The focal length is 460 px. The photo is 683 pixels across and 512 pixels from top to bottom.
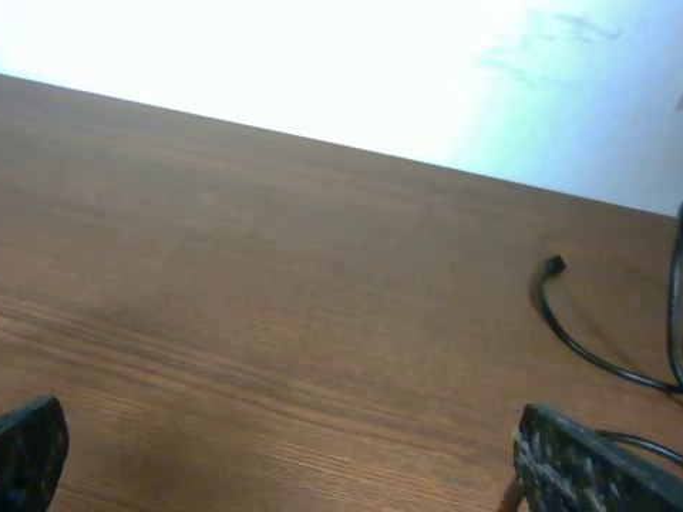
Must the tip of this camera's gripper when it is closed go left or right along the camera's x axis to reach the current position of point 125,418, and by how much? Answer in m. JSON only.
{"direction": "left", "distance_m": 0.113}

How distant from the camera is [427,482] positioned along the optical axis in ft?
0.868

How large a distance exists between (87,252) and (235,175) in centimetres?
19.1

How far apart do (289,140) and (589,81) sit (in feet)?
1.174

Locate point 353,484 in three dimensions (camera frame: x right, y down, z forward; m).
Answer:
(0.006, 0.125, 0.254)

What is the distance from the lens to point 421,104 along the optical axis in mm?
585

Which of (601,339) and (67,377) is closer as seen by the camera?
(67,377)

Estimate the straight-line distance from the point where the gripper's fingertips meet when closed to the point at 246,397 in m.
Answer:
0.201

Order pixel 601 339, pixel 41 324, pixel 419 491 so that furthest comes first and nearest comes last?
1. pixel 601 339
2. pixel 41 324
3. pixel 419 491

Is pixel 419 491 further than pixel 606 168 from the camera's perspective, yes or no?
No

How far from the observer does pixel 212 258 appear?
1.248 ft

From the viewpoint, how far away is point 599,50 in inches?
21.10

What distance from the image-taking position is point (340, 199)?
0.501m

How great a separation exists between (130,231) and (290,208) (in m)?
0.158

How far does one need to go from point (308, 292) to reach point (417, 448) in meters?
0.145

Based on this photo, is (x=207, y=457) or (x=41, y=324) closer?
(x=207, y=457)

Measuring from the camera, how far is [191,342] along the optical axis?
0.305 metres

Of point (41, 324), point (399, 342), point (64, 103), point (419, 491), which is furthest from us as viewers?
point (64, 103)

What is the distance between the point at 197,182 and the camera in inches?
18.60

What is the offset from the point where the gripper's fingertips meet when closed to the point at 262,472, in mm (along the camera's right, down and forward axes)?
(-33, 83, 152)

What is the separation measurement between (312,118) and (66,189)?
0.316m

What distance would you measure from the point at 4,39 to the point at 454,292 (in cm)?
66.4

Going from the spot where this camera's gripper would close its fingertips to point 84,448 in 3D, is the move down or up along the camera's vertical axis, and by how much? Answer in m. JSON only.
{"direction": "down", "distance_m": 0.069}

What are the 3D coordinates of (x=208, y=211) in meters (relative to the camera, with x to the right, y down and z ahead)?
(-0.129, -0.043, 0.435)

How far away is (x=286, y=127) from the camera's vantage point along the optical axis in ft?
2.020

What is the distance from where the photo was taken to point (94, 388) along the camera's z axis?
26.2 cm

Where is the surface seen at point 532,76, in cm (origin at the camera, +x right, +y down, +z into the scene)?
(22.0, -20.9, 55.6)
